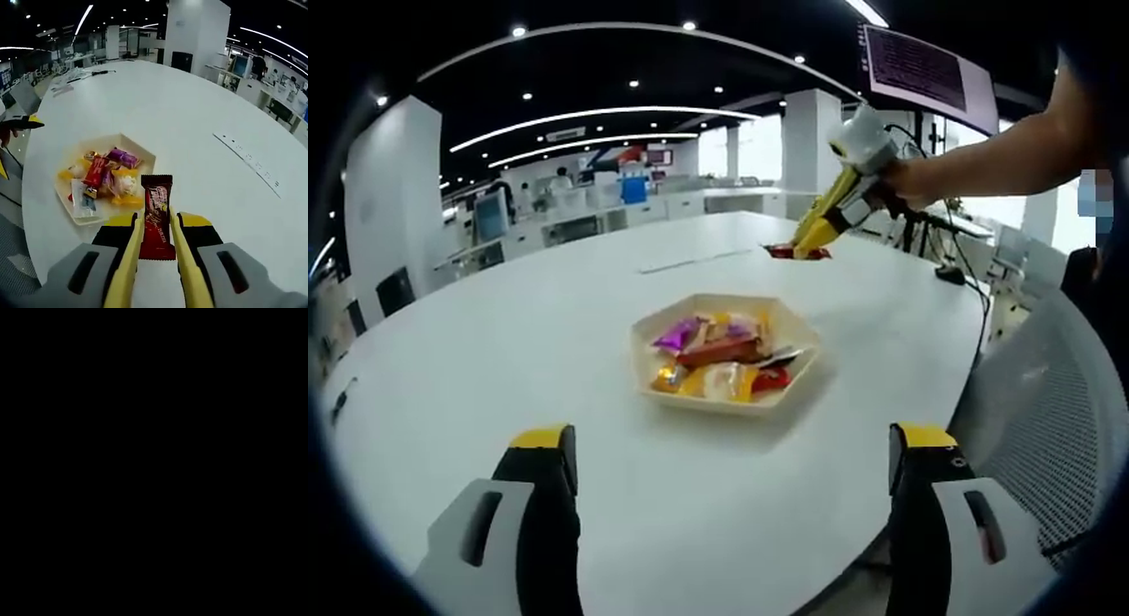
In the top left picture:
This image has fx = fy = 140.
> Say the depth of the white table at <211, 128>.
42.5 centimetres
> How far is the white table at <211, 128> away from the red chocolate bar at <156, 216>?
38.5 centimetres
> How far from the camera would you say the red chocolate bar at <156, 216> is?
12.7 centimetres
